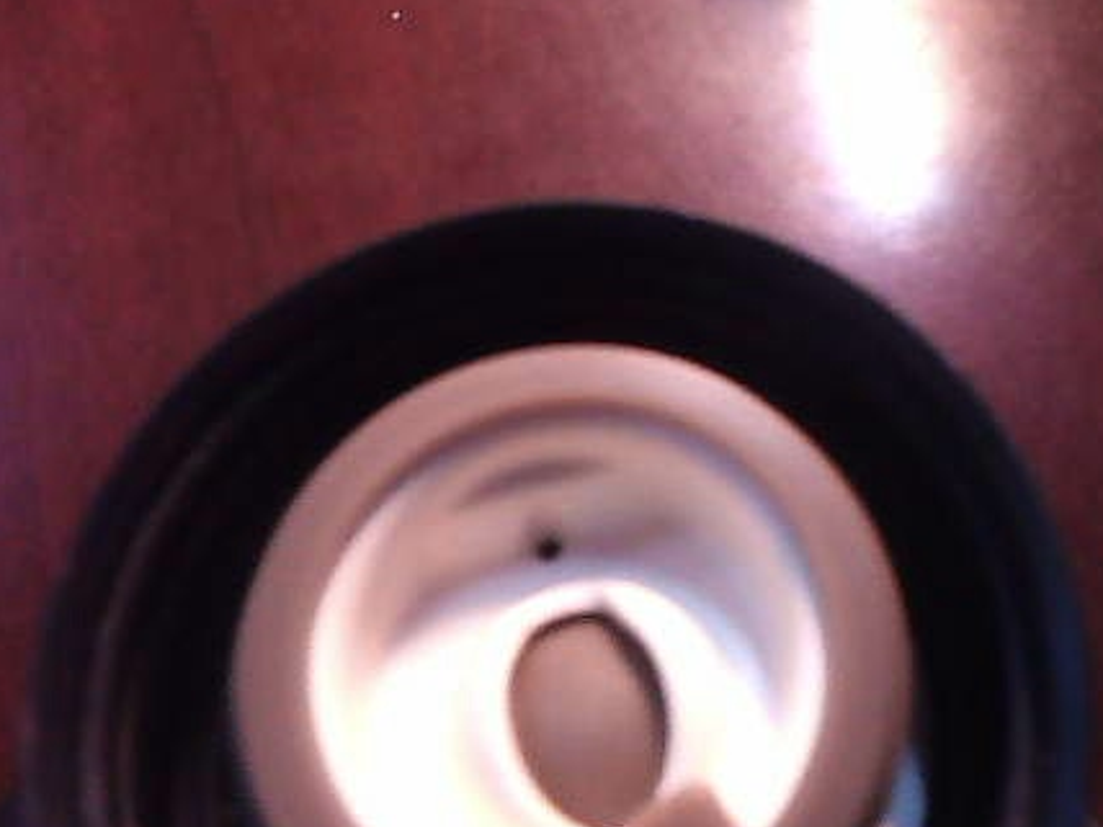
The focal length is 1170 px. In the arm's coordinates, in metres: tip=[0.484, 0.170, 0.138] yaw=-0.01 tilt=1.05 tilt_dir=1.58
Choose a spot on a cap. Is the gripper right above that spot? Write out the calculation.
Cap: at (565, 632)
Going straight down, the gripper lands at: (549, 771)
Error right in the picture: about 0.003 m
Error up in the picture: about 0.005 m
Picture right, in the arm's axes = (cos(yaw), sin(yaw)) = (cos(-0.01), sin(-0.01)) = (1.000, -0.010)
Picture up, in the arm's axes = (-sin(yaw), cos(yaw)) = (0.010, 1.000)
Move = error right * picture right + error up * picture up = 0.003 * (1.000, -0.010) + 0.005 * (0.010, 1.000) = (0.003, 0.005) m
Goal = tip + move = (0.484, 0.170) + (0.003, 0.005) = (0.487, 0.175) m
Length of the move = sqrt(0.003^2 + 0.005^2) = 0.006 m
Lined up (within 0.02 m)? 0.006 < 0.02, so yes
